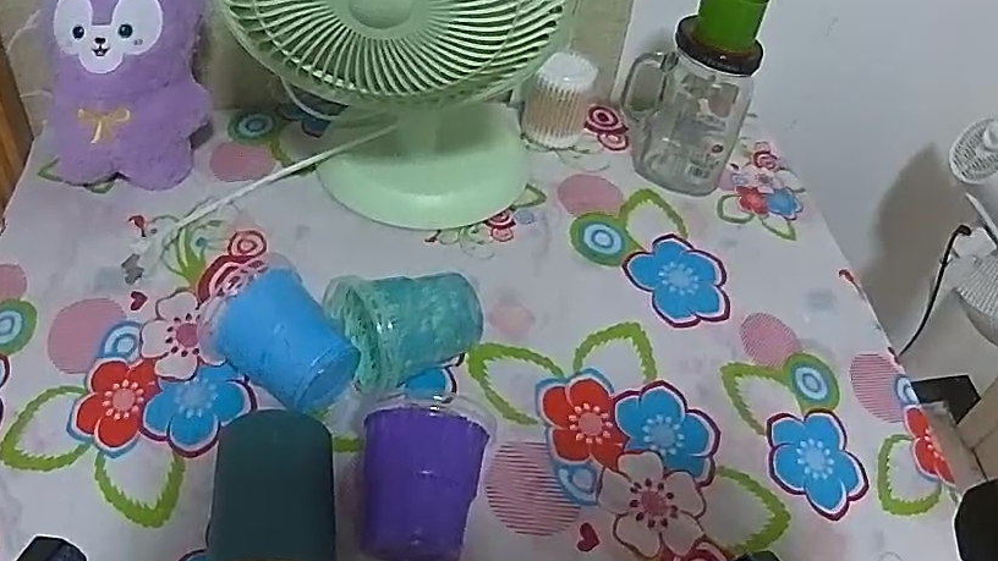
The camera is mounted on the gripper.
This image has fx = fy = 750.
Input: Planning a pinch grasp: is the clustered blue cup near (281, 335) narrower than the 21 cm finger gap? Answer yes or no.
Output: Yes
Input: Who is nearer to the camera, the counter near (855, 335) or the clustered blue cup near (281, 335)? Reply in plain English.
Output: It looks like the clustered blue cup is nearer.
